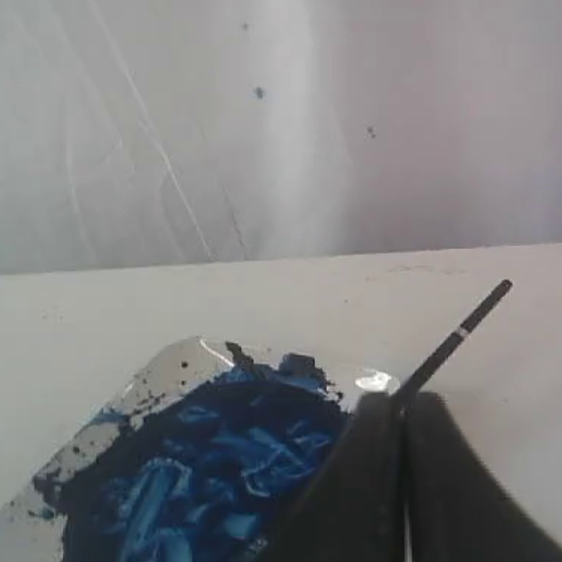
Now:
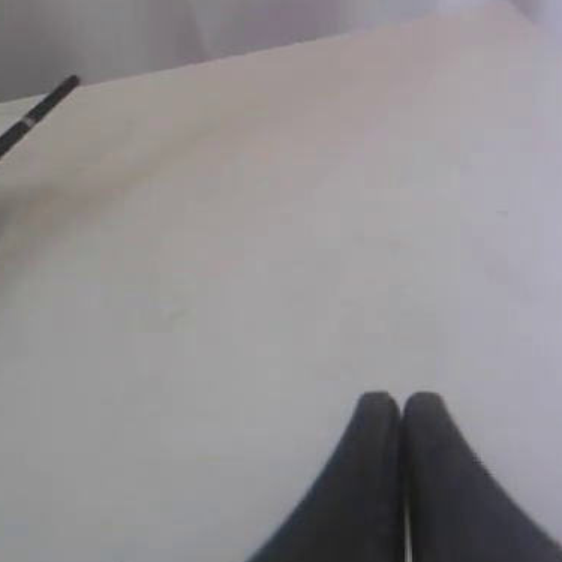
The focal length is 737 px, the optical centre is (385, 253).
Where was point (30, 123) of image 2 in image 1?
[463, 334]
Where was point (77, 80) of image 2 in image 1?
[507, 284]
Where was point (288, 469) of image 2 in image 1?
out of view
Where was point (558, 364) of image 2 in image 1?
out of view
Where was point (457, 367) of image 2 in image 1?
out of view
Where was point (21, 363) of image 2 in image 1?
out of view
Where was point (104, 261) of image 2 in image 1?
hidden
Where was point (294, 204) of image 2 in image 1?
out of view
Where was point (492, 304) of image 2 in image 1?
out of view
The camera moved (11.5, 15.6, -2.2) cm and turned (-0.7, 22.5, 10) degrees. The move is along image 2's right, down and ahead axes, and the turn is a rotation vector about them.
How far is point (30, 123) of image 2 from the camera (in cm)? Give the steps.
In image 1: (463, 334)
Lens distortion: small
Without the rotation = (463, 334) rotated by (0.7, -22.5, -10) degrees = (182, 338)
Shift in y = 338 - 123 = 215 px
Pixels from centre = 338 - 253 = 85 px
Depth = (focal length * move down - pixels from centre * move ahead) / shift = (737 * 15.6 - 85 * (-2.2)) / 215 = (11497.2 - (-187)) / 215 = 11684.2 / 215 = 54.3 cm
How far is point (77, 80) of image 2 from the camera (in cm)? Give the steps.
In image 1: (507, 284)
Lens distortion: small
Without the rotation = (507, 284) rotated by (0.7, -22.5, -10) degrees = (218, 279)
Shift in y = 279 - 80 = 199 px
Pixels from centre = 279 - 253 = 26 px
Depth = (focal length * move down - pixels from centre * move ahead) / shift = (737 * 15.6 - 26 * (-2.2)) / 199 = (11497.2 - (-57.2)) / 199 = 11554.4 / 199 = 58.1 cm
